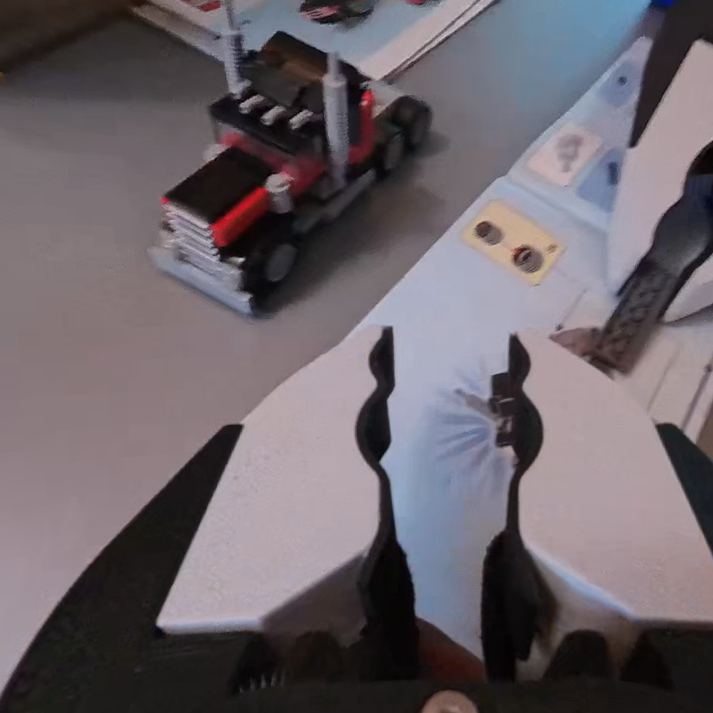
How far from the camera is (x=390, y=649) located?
13.7 cm

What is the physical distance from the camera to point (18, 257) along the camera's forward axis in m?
0.210

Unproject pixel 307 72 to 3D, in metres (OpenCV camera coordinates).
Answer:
(-0.013, -0.096, 0.184)

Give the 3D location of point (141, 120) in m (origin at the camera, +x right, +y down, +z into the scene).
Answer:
(-0.088, -0.103, 0.253)

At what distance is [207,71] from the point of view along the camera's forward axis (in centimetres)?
27.4

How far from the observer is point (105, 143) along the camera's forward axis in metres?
0.243

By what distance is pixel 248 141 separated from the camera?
0.601 ft

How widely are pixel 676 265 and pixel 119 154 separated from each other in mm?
247

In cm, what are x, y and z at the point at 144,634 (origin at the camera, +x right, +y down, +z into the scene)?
(-2.4, 3.3, 6.6)

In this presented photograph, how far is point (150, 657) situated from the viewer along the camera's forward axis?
2.50 inches

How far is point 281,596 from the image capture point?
0.067 metres

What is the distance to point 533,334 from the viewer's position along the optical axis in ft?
0.375

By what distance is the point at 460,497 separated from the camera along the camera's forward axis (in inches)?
6.29

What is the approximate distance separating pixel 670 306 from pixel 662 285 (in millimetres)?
15
